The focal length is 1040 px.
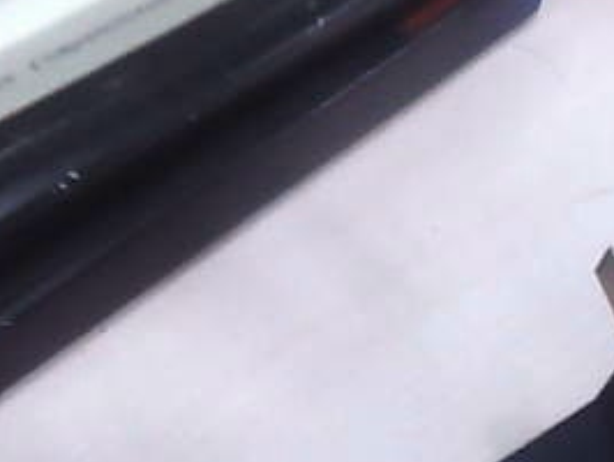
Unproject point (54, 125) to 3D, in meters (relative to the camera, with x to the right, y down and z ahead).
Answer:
(-0.056, -0.023, 0.233)

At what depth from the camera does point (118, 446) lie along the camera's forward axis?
0.248 meters

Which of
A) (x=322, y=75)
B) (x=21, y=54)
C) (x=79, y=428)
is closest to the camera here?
(x=21, y=54)

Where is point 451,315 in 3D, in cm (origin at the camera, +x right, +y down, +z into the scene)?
(4.0, 2.3, 29.0)

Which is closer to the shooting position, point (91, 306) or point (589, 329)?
point (91, 306)

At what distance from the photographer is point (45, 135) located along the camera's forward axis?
0.232 m

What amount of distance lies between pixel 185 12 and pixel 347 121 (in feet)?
0.205

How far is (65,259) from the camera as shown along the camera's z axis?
23.9cm

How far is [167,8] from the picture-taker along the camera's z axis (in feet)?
0.815

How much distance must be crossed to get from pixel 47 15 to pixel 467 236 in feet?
0.458

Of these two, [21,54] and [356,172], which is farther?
[356,172]

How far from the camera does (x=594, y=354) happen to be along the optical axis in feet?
0.963

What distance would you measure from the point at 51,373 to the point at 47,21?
8.6 cm

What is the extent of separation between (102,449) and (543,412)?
0.117 m

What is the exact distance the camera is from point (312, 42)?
0.272m

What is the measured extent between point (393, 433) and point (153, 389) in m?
0.062

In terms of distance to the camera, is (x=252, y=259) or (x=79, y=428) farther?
(x=252, y=259)

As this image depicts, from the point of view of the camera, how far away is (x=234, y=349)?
0.269m

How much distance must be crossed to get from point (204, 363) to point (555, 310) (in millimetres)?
103

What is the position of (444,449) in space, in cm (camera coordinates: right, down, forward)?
(3.5, 5.6, 26.8)

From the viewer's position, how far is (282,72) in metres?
0.269

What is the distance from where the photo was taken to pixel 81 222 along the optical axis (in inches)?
9.56

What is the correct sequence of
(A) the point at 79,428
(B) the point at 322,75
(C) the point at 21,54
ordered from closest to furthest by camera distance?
(C) the point at 21,54
(A) the point at 79,428
(B) the point at 322,75
